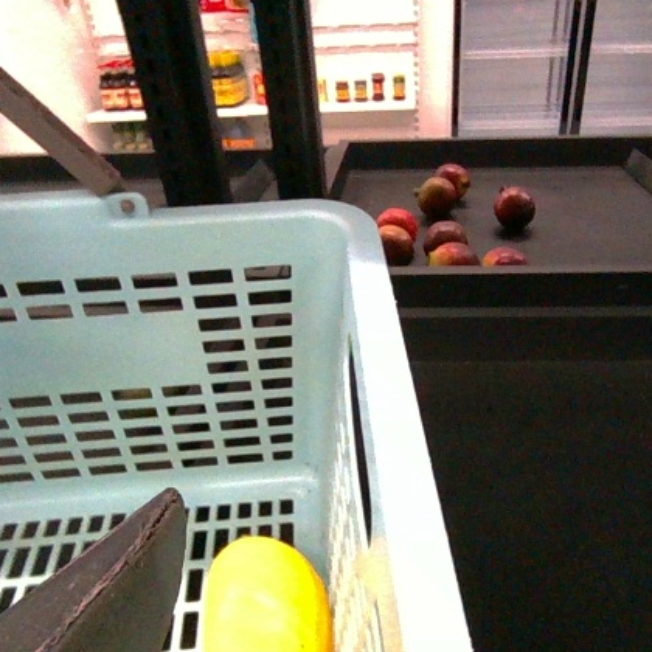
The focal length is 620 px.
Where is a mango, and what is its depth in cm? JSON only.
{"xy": [269, 640], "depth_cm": 26.2}
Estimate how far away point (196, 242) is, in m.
0.30
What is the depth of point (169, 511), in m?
0.09
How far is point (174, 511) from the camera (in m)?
0.10
